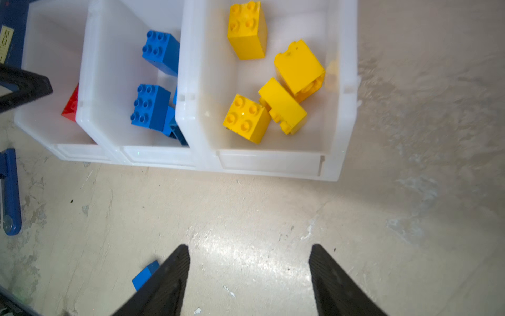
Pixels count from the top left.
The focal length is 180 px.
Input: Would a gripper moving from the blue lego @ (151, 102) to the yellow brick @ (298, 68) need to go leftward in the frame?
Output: no
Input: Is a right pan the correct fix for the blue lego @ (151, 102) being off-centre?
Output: no
